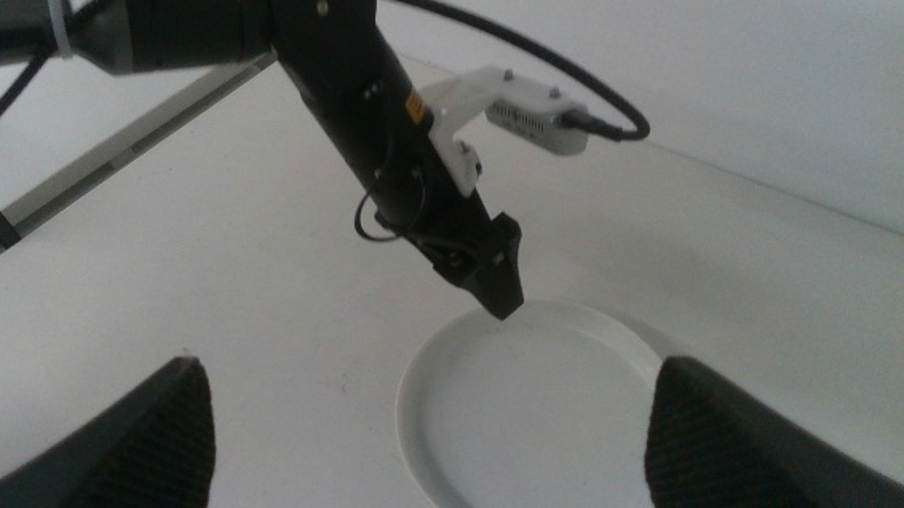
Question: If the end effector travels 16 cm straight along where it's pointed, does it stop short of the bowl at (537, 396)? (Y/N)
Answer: Y

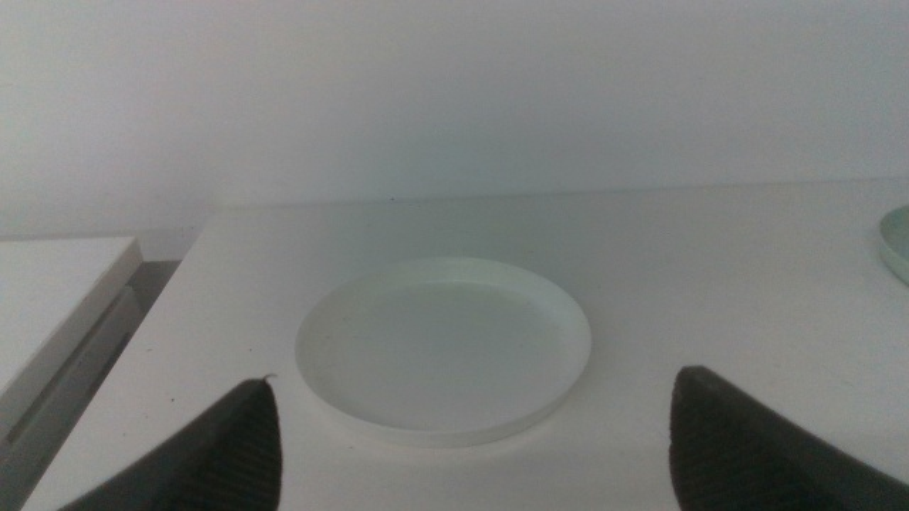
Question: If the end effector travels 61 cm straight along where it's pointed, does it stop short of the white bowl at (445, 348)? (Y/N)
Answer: N

